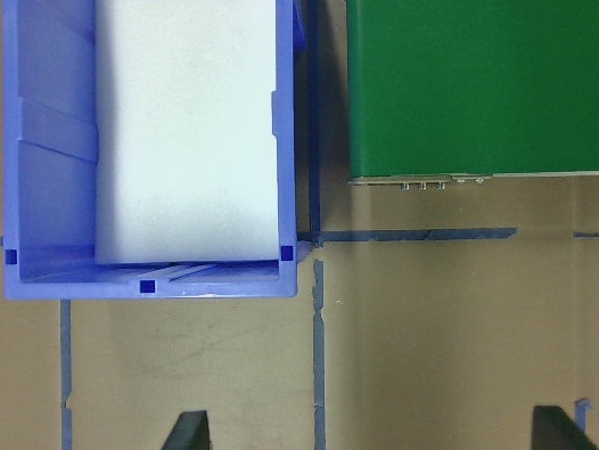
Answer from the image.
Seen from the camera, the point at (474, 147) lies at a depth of 16.3 in.
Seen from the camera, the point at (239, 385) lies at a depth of 19.7 in.
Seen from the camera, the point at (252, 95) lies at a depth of 18.4 in.
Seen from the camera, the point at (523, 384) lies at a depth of 18.7 in.
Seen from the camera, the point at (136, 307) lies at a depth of 20.1 in.
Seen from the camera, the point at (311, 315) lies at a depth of 19.4 in.
